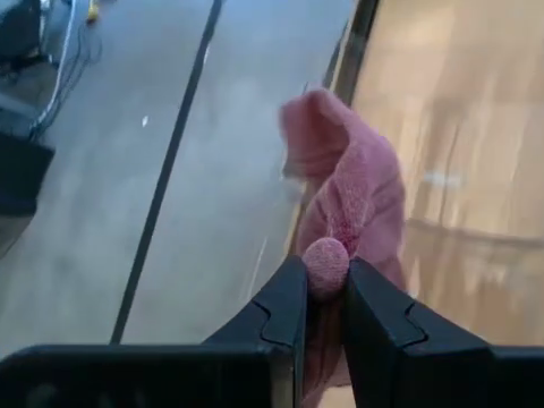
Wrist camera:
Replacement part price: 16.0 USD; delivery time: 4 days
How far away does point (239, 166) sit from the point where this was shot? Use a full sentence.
Seen from the camera, point (239, 166) lies at a depth of 1.65 meters.
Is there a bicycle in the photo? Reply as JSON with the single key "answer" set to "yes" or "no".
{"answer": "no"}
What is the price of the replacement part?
16.0 USD
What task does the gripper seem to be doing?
Holding or moving a pink cloth
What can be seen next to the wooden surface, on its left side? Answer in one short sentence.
A grey floor with a dark line across it is to the left of the wooden surface.
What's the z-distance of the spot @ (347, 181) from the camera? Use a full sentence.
In this image, the depth of the spot @ (347, 181) is roughly 0.11 meters.
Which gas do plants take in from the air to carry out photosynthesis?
Carbon dioxide
